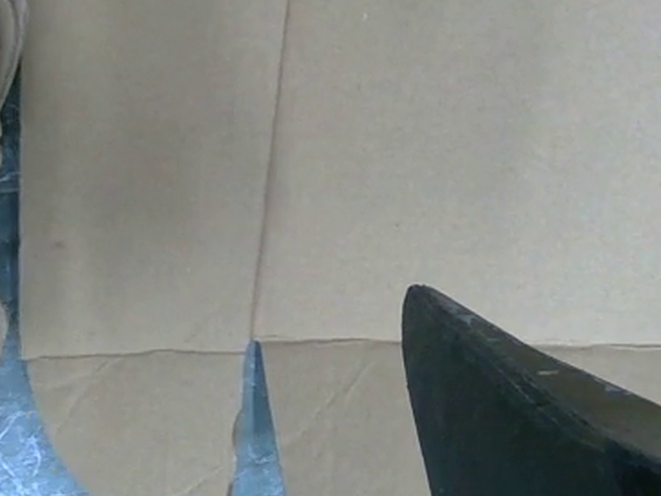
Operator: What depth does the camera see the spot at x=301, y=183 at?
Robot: 196 mm
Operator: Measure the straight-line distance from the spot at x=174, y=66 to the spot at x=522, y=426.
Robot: 117 mm
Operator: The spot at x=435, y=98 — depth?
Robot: 198 mm
